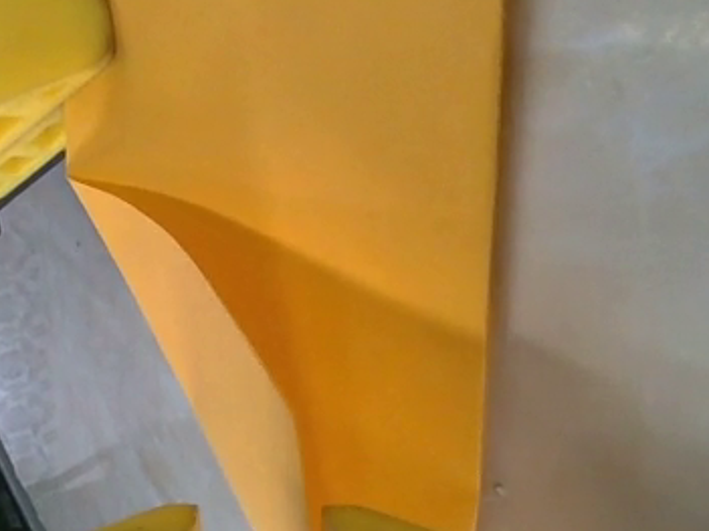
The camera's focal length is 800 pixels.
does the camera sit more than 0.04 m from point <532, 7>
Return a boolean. True
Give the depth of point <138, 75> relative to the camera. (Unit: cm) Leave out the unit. 14.8
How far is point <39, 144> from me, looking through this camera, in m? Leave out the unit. 0.169
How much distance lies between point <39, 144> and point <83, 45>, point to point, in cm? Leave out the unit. 3.2
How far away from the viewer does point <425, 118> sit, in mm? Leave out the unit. 102
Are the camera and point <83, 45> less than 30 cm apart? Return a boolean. True
